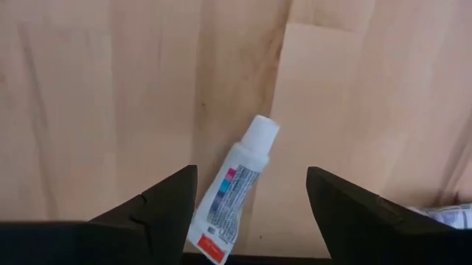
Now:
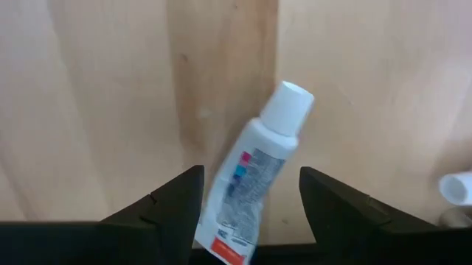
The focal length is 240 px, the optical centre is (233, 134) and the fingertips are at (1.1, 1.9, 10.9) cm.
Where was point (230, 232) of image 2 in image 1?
[217, 230]
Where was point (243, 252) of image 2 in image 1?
[225, 249]
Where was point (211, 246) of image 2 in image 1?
[198, 242]
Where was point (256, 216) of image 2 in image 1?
[238, 220]
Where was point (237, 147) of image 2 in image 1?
[224, 166]
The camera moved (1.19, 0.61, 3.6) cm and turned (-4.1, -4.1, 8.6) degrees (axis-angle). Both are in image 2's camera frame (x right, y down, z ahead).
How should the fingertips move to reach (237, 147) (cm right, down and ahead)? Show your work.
Match in image 1: (224, 166)
Lens distortion: small
Corrected for the turn = (224, 166) rotated by (4.1, 4.1, -8.6) degrees = (245, 148)
Shift in x = 245 - 237 = 8 px, too small to triangulate
Depth ≈ 10.2 cm
Right of the camera = (x - centre x) * depth / focal length = (237 - 233) * 10.2 / 240 = 0.2 cm
Down from the camera = (y - centre y) * depth / focal length = (147 - 134) * 10.2 / 240 = 0.6 cm
Offset = (right, down, depth) - fingertips = (0.2, 0.6, 10.2) - (1.1, 1.9, 10.9) = (-0.9, -1.3, -0.7) cm
Between the fingers? maybe
